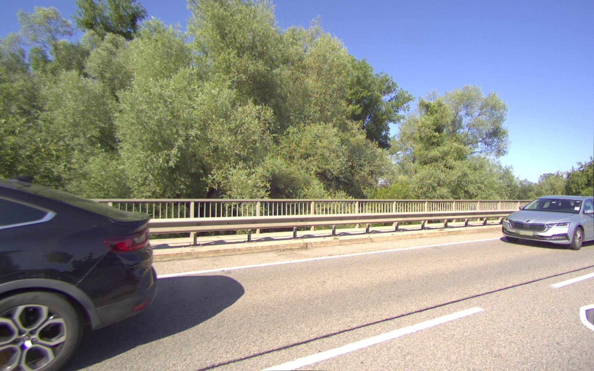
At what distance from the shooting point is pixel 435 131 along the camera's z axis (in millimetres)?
28180

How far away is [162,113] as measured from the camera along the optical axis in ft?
35.4

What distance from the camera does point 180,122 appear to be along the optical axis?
11286mm

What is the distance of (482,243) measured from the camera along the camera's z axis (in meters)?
9.21

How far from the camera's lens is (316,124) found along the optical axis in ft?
62.8

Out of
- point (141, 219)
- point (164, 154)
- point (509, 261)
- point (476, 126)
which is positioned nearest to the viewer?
point (141, 219)

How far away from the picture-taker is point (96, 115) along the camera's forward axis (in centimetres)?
1313

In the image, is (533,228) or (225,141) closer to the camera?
(533,228)

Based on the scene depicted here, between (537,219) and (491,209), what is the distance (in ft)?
13.6

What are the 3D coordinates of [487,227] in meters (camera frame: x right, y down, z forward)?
(7.58, 1.54, 12.25)

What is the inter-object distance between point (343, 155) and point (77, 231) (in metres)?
18.6

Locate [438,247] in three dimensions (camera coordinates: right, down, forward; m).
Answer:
(3.81, 1.58, 8.34)

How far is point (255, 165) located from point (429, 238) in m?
7.33

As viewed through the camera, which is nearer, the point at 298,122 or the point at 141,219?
the point at 141,219

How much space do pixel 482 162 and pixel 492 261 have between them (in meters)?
25.0

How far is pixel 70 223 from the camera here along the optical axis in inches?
98.9

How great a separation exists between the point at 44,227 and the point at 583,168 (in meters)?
43.4

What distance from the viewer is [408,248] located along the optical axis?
812 cm

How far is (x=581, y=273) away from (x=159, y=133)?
12.2m

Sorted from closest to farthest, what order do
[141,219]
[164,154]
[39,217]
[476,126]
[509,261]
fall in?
[39,217], [141,219], [509,261], [164,154], [476,126]

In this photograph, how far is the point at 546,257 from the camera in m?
7.41

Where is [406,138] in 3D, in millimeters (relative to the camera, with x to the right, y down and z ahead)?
(11987, -5246, 33959)
